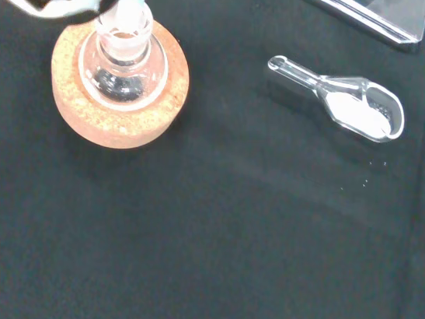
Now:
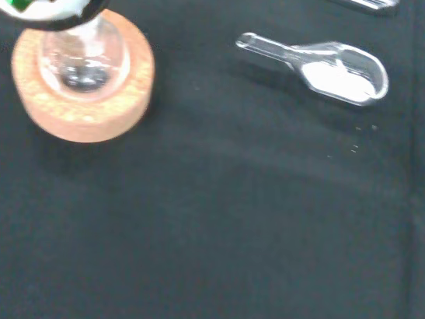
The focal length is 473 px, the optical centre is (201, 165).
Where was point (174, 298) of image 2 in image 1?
[183, 312]
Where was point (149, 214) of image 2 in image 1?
[167, 227]
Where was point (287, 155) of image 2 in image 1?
[303, 182]
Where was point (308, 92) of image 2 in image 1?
[329, 121]
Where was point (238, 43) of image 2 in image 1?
[269, 64]
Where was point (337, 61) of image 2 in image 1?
[362, 96]
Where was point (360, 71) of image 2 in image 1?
[380, 108]
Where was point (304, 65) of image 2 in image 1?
[328, 94]
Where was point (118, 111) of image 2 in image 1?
[152, 125]
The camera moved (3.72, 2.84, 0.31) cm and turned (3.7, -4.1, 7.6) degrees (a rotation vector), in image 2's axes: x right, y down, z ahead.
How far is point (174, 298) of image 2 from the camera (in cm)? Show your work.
In image 1: (183, 312)
Lens distortion: small
Without the rotation = (183, 312) rotated by (-3.7, 4.1, -7.6) degrees = (239, 345)
Disparity in x = 239 - 174 = 65 px
Pixels from centre = 239 - 201 = 38 px
Depth = (focal length * move right - pixels from centre * move ahead) / disparity = (473 * 3.72 - 38 * 0.31) / 65 = (1759.56 - 11.78) / 65 = 1747.78 / 65 = 26.9 cm
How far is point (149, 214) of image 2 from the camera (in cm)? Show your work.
In image 1: (167, 227)
Lens distortion: small
Without the rotation = (167, 227) rotated by (-3.7, 4.1, -7.6) degrees = (211, 260)
Disparity in x = 211 - 149 = 62 px
Pixels from centre = 211 - 201 = 10 px
Depth = (focal length * move right - pixels from centre * move ahead) / disparity = (473 * 3.72 - 10 * 0.31) / 62 = (1759.56 - 3.1) / 62 = 1756.46 / 62 = 28.3 cm
